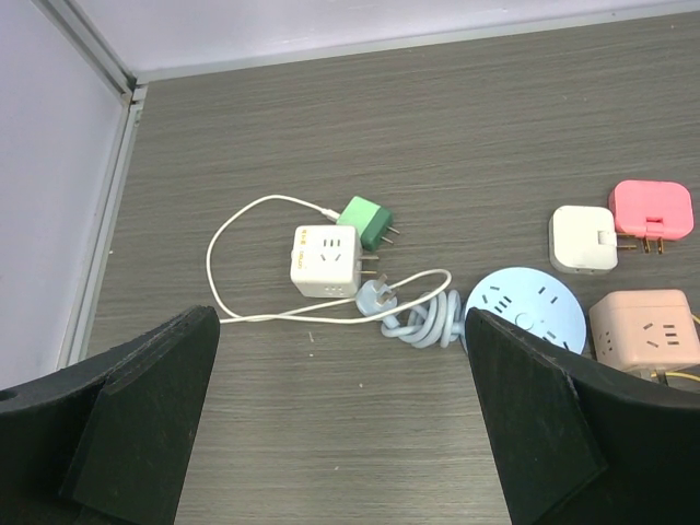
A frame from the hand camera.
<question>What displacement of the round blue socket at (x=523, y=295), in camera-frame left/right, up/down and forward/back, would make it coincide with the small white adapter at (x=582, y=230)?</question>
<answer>right: 0.068 metres; up: 0.059 metres; forward: 0.029 metres</answer>
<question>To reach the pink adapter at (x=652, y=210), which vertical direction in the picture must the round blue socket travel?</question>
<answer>up</answer>
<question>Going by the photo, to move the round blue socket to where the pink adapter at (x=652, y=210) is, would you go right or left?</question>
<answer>right</answer>
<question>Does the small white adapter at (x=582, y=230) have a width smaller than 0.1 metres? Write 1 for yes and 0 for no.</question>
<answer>1</answer>
